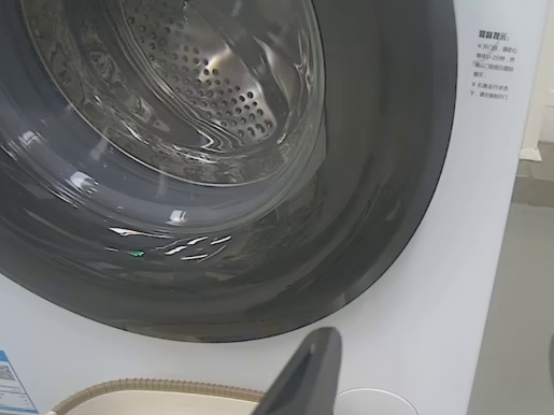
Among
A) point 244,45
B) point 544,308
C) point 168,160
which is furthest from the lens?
point 544,308

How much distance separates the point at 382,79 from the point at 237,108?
0.562ft

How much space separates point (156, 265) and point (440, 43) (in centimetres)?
30.8

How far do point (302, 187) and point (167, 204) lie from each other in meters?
0.15

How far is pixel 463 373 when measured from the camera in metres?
0.51

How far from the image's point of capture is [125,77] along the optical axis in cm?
52.8

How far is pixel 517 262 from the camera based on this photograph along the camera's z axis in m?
0.98

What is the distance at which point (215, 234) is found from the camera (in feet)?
1.64

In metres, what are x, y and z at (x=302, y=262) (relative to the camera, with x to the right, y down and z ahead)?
(0.020, 0.045, 0.452)

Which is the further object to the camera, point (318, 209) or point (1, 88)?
point (1, 88)

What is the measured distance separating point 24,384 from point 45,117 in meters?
0.33

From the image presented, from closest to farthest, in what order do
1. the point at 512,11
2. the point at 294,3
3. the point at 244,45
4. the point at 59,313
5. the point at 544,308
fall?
the point at 512,11 → the point at 294,3 → the point at 244,45 → the point at 59,313 → the point at 544,308

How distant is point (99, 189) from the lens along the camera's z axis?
0.55 m

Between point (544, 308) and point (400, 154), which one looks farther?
point (544, 308)

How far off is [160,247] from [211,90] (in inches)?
5.56

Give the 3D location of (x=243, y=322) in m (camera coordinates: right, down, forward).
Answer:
(-0.031, 0.101, 0.491)

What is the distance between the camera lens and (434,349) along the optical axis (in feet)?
1.67

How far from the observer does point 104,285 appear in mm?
528

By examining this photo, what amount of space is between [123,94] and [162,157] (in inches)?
2.33

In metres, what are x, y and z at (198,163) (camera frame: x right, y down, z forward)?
(-0.067, -0.037, 0.534)

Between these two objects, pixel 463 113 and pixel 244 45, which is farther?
pixel 244 45

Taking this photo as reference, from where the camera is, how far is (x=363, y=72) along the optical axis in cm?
37.2

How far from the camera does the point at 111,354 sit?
0.62 metres
